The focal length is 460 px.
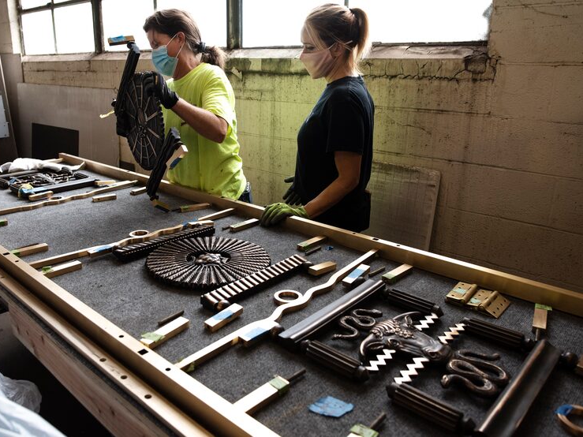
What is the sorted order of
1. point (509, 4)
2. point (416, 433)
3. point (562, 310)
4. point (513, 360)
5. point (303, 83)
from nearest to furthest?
point (416, 433)
point (513, 360)
point (562, 310)
point (509, 4)
point (303, 83)

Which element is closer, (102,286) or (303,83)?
(102,286)

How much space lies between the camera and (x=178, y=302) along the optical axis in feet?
3.71

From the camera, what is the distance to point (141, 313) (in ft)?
3.52

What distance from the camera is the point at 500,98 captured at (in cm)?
196

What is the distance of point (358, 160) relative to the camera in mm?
1630

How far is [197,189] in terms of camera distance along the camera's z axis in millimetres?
2078

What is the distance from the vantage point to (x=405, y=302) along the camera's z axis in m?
1.10

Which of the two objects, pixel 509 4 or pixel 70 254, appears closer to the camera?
pixel 70 254

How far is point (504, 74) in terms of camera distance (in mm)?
1941

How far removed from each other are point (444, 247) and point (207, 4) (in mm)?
2422

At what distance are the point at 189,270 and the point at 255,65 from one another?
1.95 metres

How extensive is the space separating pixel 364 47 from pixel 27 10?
5076 mm

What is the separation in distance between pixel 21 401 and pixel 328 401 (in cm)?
92

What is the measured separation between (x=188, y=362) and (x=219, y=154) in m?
1.24

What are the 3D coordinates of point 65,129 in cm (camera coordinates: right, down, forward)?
(-237, -93, 477)

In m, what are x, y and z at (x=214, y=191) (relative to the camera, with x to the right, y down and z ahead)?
(-0.34, -0.12, 2.01)

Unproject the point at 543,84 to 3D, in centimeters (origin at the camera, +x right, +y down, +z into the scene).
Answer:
(99, -53, 185)

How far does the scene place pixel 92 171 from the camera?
2584 mm

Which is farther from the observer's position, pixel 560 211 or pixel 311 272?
pixel 560 211

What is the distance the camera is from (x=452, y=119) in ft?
6.93

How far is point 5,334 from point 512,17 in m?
2.94

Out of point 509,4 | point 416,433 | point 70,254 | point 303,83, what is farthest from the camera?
point 303,83
